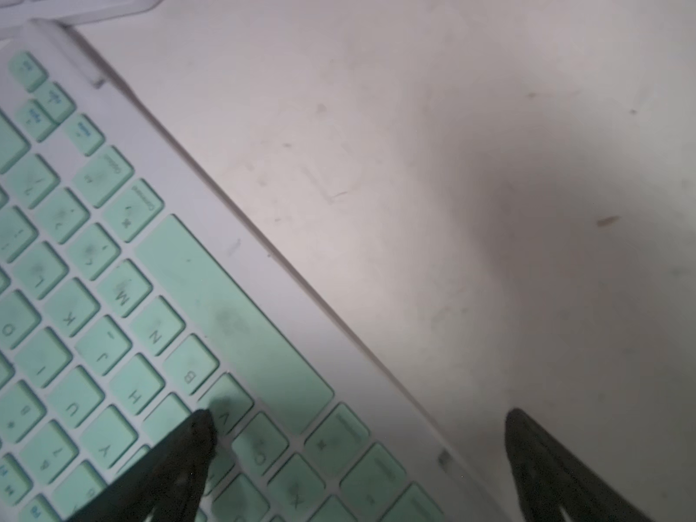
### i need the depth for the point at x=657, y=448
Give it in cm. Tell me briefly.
Somewhere near 8.8cm.

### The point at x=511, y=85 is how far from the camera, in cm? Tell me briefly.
Roughly 9.9cm.

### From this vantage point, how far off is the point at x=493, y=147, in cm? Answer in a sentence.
It's roughly 9.7cm from the lens.

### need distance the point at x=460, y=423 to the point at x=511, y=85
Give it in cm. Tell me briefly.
Roughly 10.6cm in a straight line.

